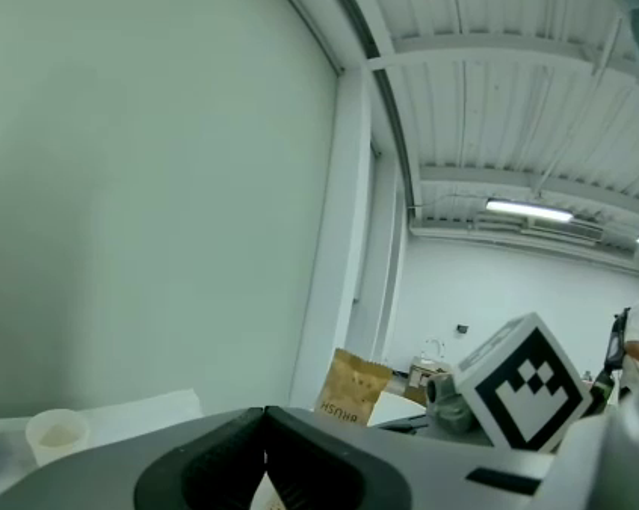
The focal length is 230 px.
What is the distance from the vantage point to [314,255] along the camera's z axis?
1091 mm

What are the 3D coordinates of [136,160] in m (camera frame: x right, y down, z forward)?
(-0.336, -0.204, 0.350)

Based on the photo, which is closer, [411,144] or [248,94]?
[248,94]

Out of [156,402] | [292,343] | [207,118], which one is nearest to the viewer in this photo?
[156,402]

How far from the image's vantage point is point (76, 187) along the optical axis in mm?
247

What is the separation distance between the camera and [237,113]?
0.611m

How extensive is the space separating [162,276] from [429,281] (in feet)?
11.831

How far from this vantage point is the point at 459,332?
3045mm

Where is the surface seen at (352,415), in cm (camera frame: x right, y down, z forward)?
(3.0, 11.5, 14.3)

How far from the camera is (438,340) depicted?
10.101 feet

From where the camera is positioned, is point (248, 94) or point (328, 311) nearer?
point (248, 94)

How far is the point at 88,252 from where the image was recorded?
0.265 meters

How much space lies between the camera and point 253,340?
69.1cm

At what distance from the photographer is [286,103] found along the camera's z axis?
0.848 m

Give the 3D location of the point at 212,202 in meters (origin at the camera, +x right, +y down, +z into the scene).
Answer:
(-0.261, -0.140, 0.536)

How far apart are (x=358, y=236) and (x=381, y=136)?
1256 millimetres

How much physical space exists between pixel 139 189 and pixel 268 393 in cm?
82.2

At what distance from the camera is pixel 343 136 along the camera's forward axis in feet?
4.056

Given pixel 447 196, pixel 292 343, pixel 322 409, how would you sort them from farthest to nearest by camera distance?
1. pixel 447 196
2. pixel 292 343
3. pixel 322 409

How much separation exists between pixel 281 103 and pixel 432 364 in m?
2.601

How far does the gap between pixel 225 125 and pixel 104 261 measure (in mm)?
473

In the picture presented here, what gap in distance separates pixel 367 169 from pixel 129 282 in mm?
1270

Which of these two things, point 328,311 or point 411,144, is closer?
point 328,311
